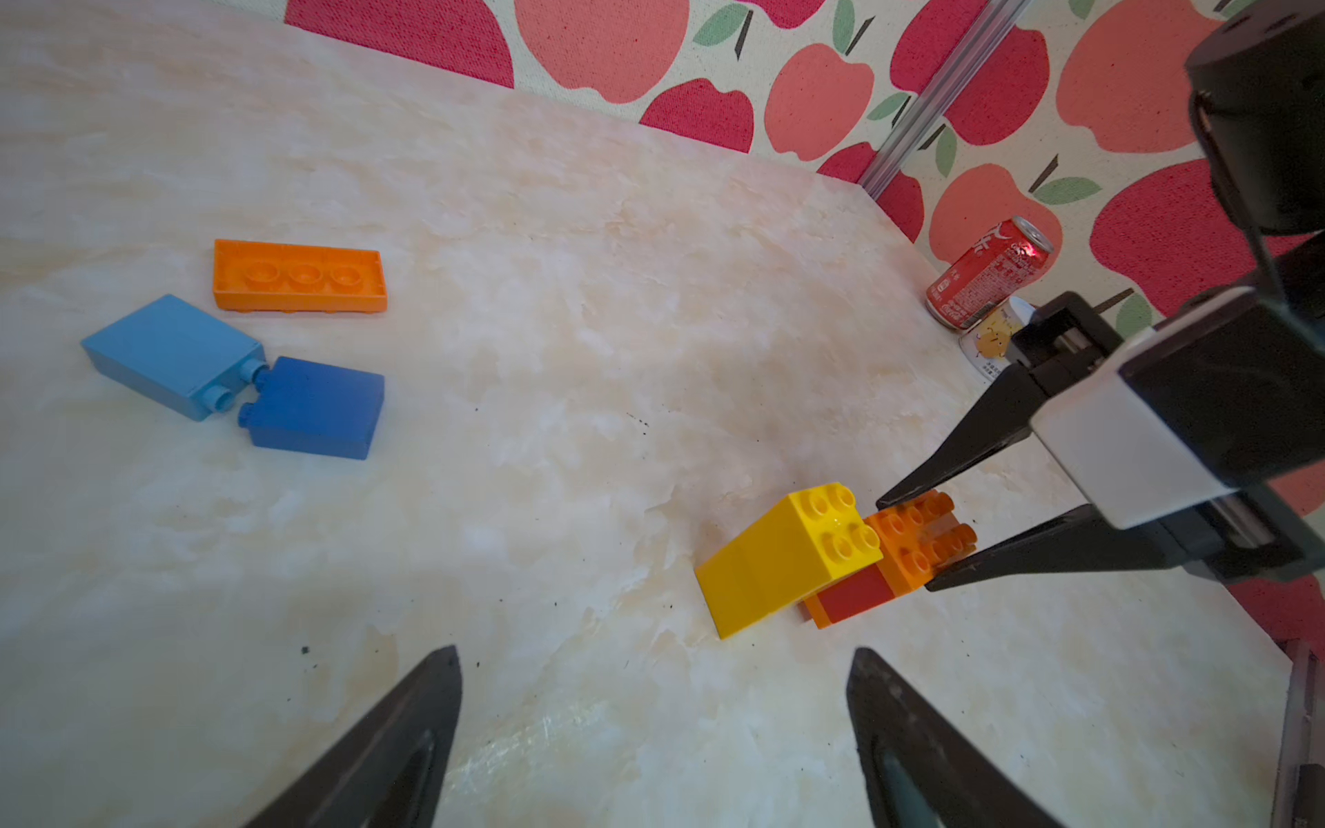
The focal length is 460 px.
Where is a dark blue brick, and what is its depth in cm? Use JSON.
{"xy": [315, 408], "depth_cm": 18.2}
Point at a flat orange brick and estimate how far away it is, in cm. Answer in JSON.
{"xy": [298, 277], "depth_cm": 21.5}
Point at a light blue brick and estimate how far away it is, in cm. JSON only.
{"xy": [170, 353], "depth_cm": 17.1}
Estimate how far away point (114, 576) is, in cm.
14.3
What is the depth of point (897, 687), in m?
0.079
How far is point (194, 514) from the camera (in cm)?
16.0
